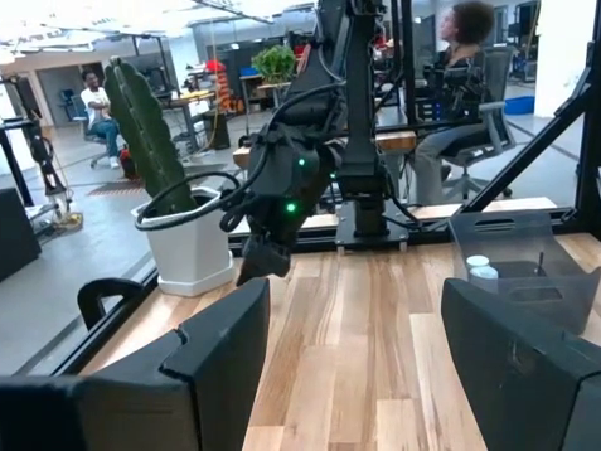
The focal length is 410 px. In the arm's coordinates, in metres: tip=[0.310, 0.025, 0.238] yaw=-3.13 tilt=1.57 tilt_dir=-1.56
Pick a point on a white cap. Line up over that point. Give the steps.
White cap: pixel (476, 261)
Spot straight below the gripper: below the picture
Offset right in the picture ≈ 0.149 m
Offset up in the picture ≈ 0.354 m
Picture right, in the arm's axes = (cos(yaw), sin(yaw)) = (cos(-3.13), sin(-3.13)) = (-1.000, -0.012)
Picture up, in the arm's axes = (-sin(yaw), cos(yaw)) = (0.012, -1.000)
Move = offset right * picture right + offset up * picture up = 0.149 * (-1.000, -0.012) + 0.354 * (0.012, -1.000) = (-0.145, -0.356) m
Goal = tip + move = (0.310, 0.025) + (-0.145, -0.356) = (0.165, -0.331) m
Length of the move = sqrt((-0.145)^2 + (-0.356)^2) = 0.384 m
Lined up before moving (within 0.02 m)? 0.384 >= 0.02, so no
